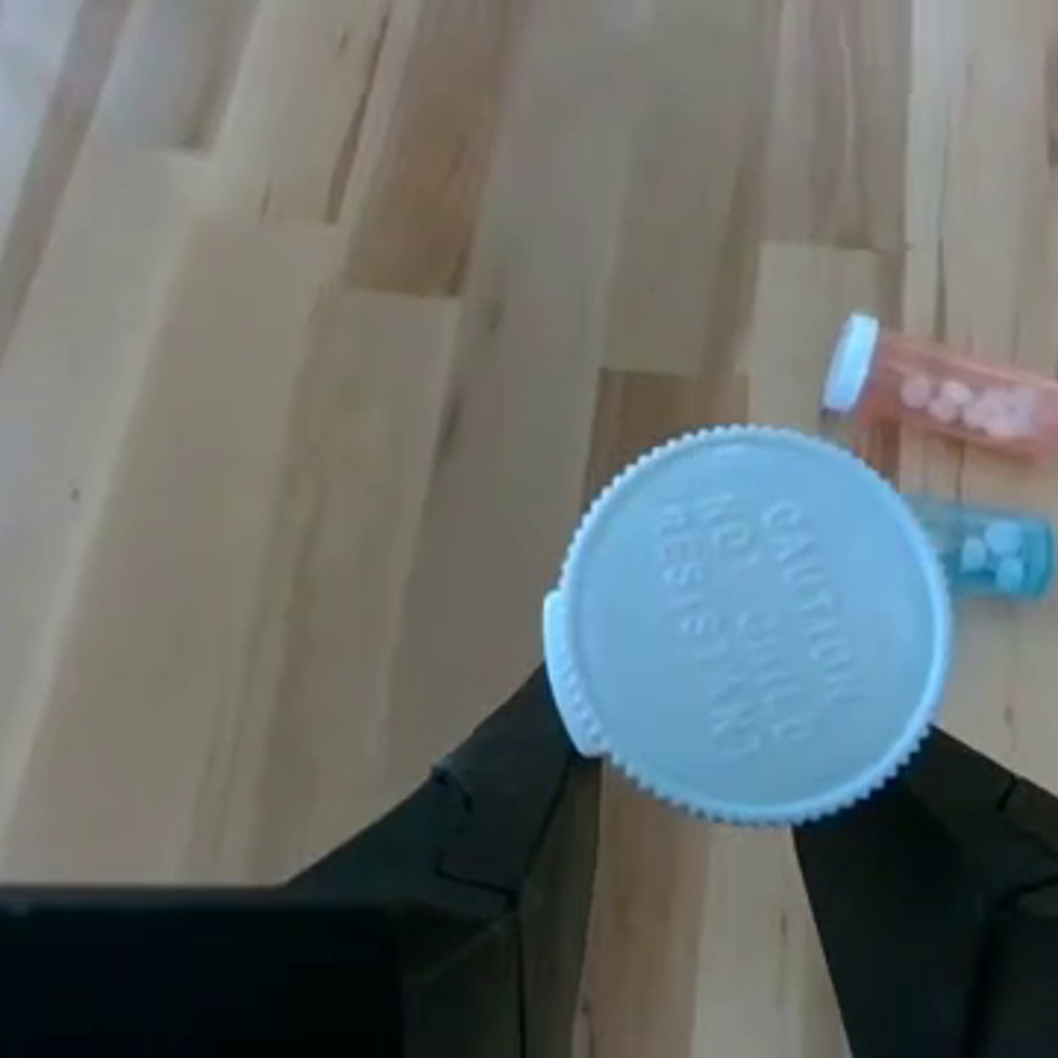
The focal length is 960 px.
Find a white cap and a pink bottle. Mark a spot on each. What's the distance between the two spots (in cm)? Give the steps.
White cap: pixel (747, 615), depth ≈ 6.7 cm
Pink bottle: pixel (903, 380), depth ≈ 25.9 cm
Gap in the image plane ≈ 8.4 cm
Depth gap = 25.9 − 6.7 = 19.2 cm
Straight-line distance = √(gap in the image plane² + depth gap²) = √(8.4² + 19.2²) = 21.0 cm
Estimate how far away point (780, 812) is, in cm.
6.5
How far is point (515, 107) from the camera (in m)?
0.307
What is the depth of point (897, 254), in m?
0.289
